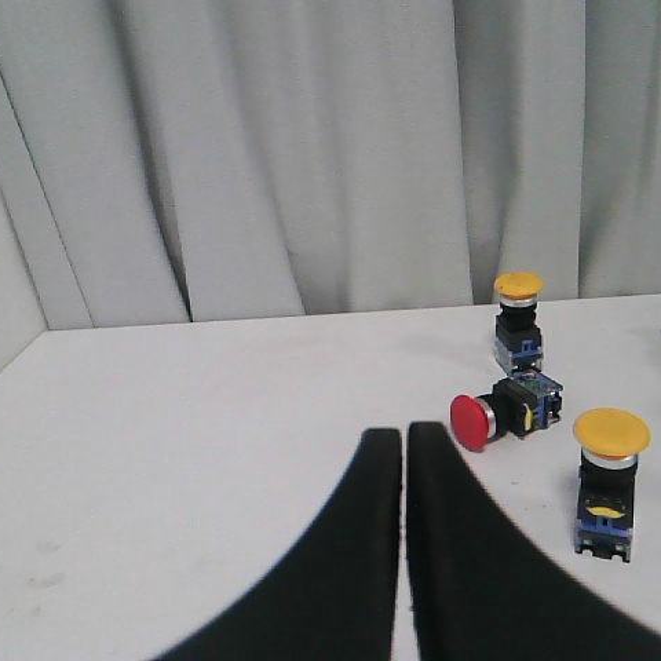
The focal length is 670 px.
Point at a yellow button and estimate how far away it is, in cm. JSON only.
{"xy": [609, 433], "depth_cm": 34.4}
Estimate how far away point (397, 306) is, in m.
0.681
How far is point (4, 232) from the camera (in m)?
0.635
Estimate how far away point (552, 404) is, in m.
0.473
